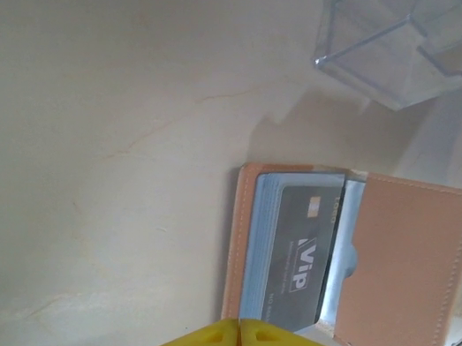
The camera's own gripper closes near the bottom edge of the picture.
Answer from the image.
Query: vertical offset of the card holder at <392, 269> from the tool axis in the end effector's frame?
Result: down 3.4 centimetres
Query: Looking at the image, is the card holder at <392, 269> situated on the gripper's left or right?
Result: right
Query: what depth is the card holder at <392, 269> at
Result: 17.7 centimetres
